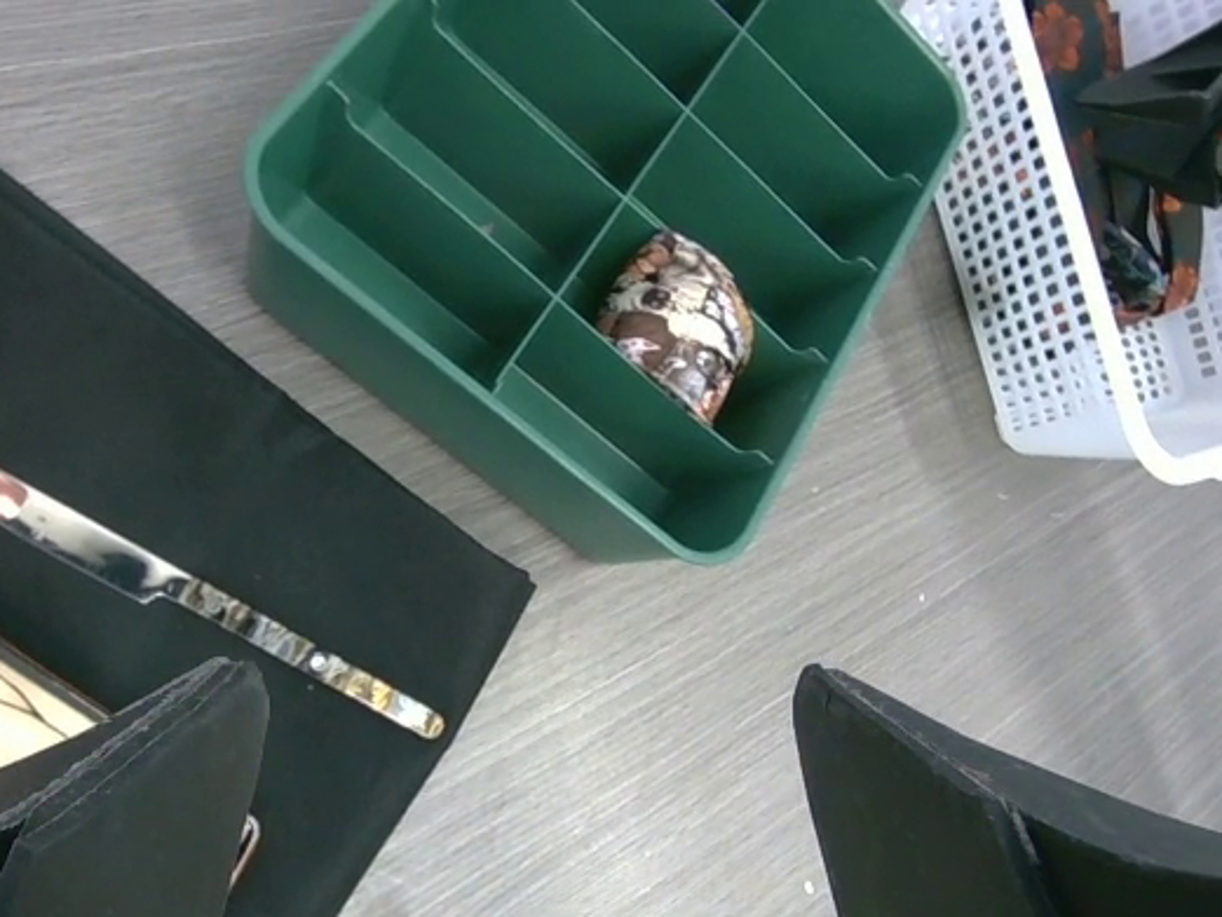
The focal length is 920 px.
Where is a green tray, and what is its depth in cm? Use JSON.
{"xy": [465, 174], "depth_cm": 42.2}
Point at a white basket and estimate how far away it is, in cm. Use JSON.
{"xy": [1190, 392], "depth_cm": 63.0}
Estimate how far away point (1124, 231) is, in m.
0.572
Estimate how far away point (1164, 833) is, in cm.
7.8
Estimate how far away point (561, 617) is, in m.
0.428
